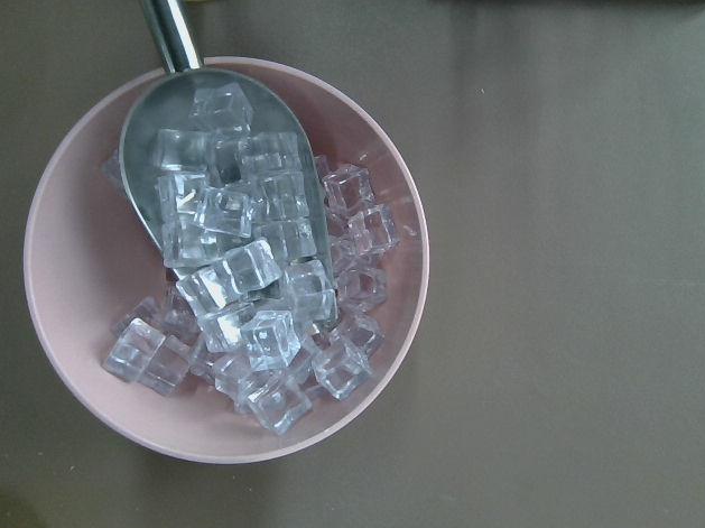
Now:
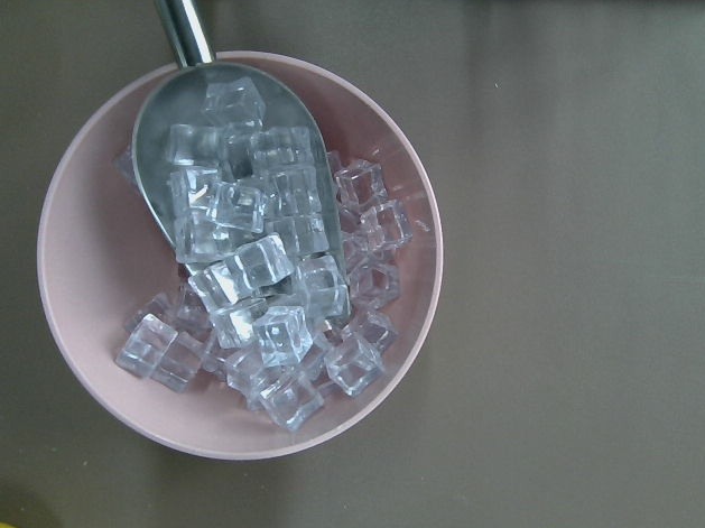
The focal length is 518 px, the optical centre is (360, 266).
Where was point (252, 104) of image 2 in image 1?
[240, 110]
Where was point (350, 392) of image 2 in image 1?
[337, 396]
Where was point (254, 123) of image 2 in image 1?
[242, 129]
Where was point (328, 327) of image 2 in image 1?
[316, 331]
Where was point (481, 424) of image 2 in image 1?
[468, 426]
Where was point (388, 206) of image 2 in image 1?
[375, 211]
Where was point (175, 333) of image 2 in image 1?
[163, 337]
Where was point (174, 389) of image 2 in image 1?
[162, 393]
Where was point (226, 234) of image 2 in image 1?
[214, 239]
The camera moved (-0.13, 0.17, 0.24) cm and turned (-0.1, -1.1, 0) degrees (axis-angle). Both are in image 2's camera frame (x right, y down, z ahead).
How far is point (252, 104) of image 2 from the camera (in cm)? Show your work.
Same point in image 1: (240, 110)
Lens distortion: small
Without the rotation = (240, 110) rotated by (0.1, 1.1, 0) degrees = (250, 110)
Shift in y = 110 − 104 = 6 px, too small to triangulate
Depth by eye ≈ 26.0 cm
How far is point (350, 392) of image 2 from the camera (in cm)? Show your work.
Same point in image 1: (337, 396)
Lens distortion: small
Without the rotation = (337, 396) rotated by (0.1, 1.1, 0) degrees = (347, 395)
Shift in x = 347 − 350 = -3 px, too small to triangulate
Depth by eye ≈ 27.3 cm
